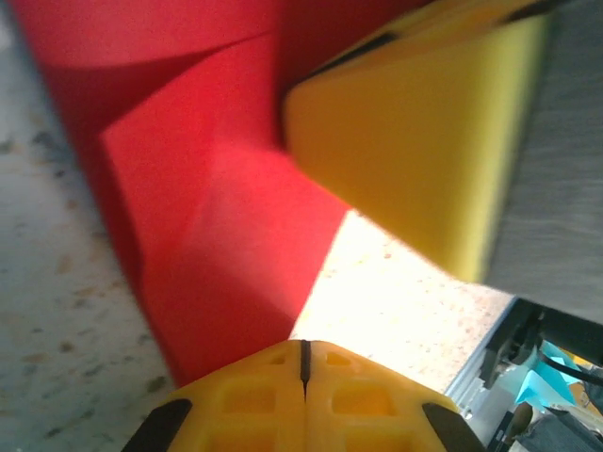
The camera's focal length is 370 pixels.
Q1. I want to know how far the creased red paper near (206, 226) is from the camera. A rough figure will do.
A1. 65 millimetres

Q2. Tell me if the point at (362, 17) is farther away than the point at (552, 403). (yes/no)
A2. no

Q3. Hey, which is nearer the camera, the point at (477, 324) or the point at (166, 395)?
A3. the point at (166, 395)

Q4. Tell me which of the point at (238, 194) and the point at (559, 387) is more distant from the lens.
A4. the point at (559, 387)

Q5. For this image, determine the depth of the point at (325, 371). A rough figure will do.
A5. 73 millimetres

Q6. Could you work out the distance between the point at (552, 403) and the creased red paper near (206, 226)? A rough figure will do.
A6. 872 millimetres

Q7. What distance separates the point at (362, 17) from the point at (477, 324)? A rough figure will do.
A7. 229 millimetres

Q8. Can you measure the point at (166, 395) to the point at (559, 387)? A rough figure will do.
A8. 800 millimetres

